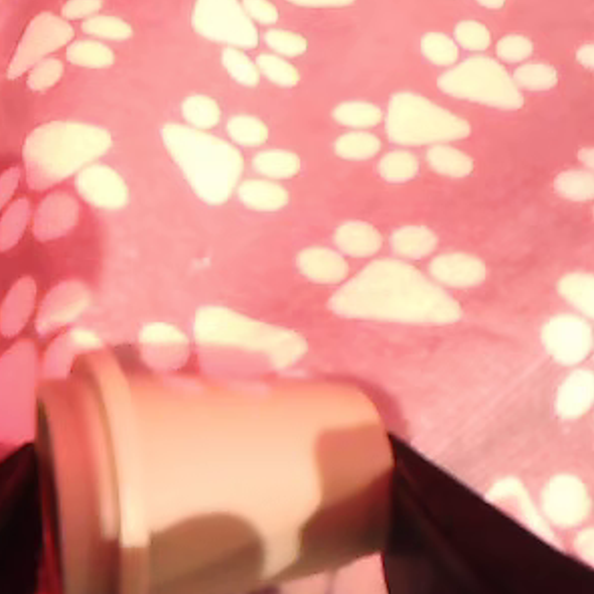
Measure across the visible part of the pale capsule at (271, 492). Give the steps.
Real size: about 4.3 cm
Edge pixels: (52, 523), (391, 476)
Size in pixels = sqrt((391 - 52)^2 + (523 - 476)^2) = 342 px
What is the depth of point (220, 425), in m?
0.11
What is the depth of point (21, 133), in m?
0.21
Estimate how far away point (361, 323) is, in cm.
18.6
